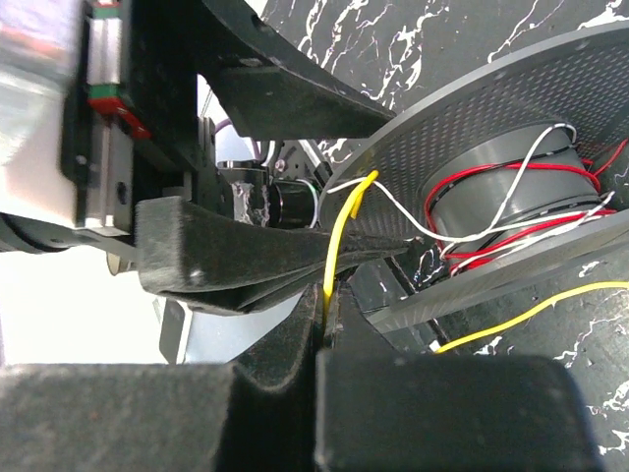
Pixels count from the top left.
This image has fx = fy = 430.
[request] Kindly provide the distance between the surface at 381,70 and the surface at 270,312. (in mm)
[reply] approximately 340 mm
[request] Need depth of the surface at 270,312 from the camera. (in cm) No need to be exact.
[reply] approximately 59 cm
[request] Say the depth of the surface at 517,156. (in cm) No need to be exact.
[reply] approximately 18 cm
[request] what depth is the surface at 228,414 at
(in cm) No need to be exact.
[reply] approximately 4 cm
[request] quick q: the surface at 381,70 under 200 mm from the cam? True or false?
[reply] false
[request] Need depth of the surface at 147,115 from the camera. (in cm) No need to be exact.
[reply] approximately 12 cm
